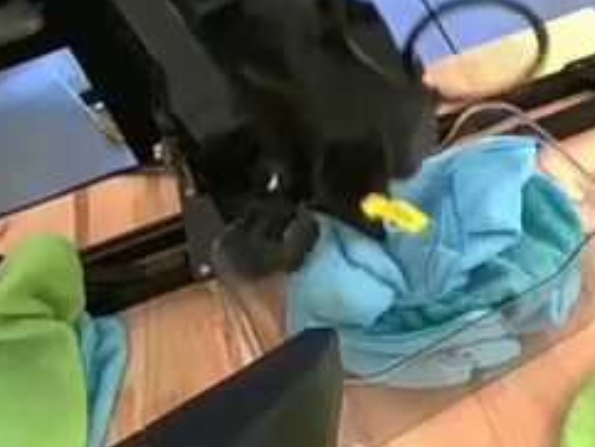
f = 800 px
distance camera to the spot at pixel (122, 109): 1062 millimeters
the spot at pixel (309, 35) range from camera: 375 millimeters
nearer item, the spot at pixel (144, 13) vs the spot at pixel (282, 386): the spot at pixel (282, 386)
the spot at pixel (16, 174) distance to camera: 2505 millimeters
real distance the spot at pixel (309, 35) to the spot at pixel (423, 6): 2324 millimeters
relative depth the spot at pixel (423, 6) wrt the spot at pixel (586, 329): 2011 millimeters
